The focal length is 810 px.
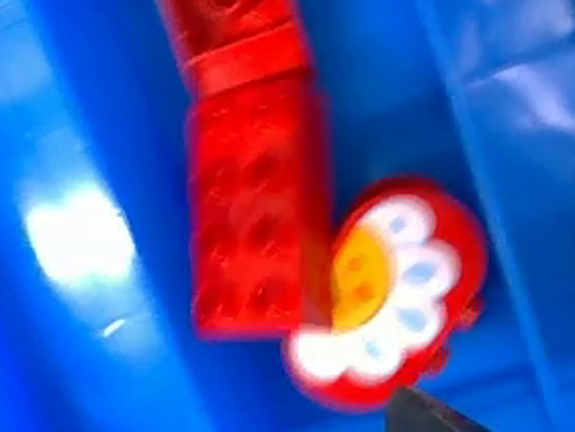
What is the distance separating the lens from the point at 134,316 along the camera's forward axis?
262 mm

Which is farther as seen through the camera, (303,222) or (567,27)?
(567,27)

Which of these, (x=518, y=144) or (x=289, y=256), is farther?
(x=518, y=144)

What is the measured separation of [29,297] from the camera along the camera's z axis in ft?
0.873

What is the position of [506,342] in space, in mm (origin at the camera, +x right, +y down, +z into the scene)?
(64, 38, 242)

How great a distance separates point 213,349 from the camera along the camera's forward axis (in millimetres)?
227

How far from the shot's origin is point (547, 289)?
0.241 metres

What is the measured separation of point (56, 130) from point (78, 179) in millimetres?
17

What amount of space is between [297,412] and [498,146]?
0.102 meters

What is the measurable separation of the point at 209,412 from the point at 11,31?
13.3 cm

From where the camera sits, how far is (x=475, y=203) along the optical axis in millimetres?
236

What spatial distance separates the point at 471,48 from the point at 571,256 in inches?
2.57

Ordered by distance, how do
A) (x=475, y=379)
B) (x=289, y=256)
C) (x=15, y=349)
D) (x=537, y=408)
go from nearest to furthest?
(x=289, y=256) < (x=537, y=408) < (x=475, y=379) < (x=15, y=349)

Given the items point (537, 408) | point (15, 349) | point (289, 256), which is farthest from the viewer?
point (15, 349)

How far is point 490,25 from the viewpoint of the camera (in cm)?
23.1

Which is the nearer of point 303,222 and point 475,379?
point 303,222

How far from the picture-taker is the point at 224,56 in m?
0.219

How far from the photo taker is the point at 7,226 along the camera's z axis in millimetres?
262

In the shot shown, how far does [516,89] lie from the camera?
0.764ft

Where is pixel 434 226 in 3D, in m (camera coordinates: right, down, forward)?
(0.036, 0.003, 0.209)

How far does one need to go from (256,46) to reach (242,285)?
2.49 inches

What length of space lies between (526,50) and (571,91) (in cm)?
1.6

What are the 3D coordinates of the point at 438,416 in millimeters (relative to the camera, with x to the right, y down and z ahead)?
(23, 31, 126)
